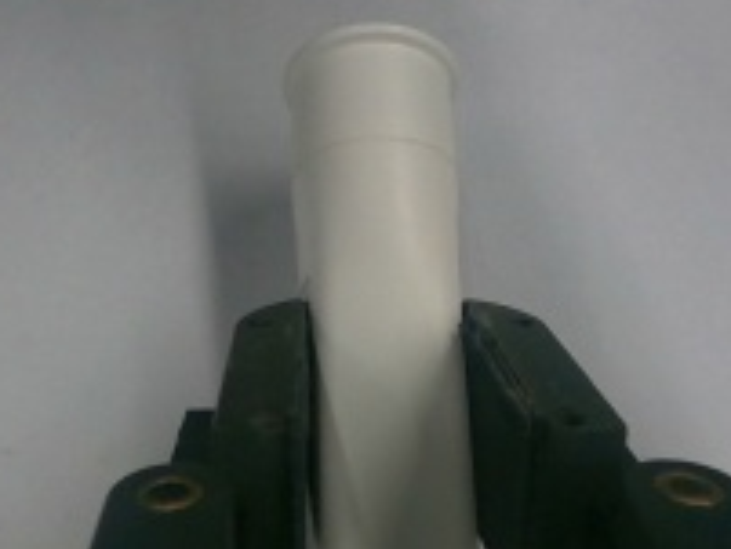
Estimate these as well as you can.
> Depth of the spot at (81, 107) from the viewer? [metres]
Somewhere near 0.140 m.
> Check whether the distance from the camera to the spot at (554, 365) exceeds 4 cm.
Yes
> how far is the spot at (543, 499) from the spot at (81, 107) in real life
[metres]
I'd say 0.109 m.
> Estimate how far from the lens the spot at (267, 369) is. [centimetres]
The spot at (267, 369) sits about 7.9 cm away.
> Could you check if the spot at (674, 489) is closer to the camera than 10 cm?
Yes
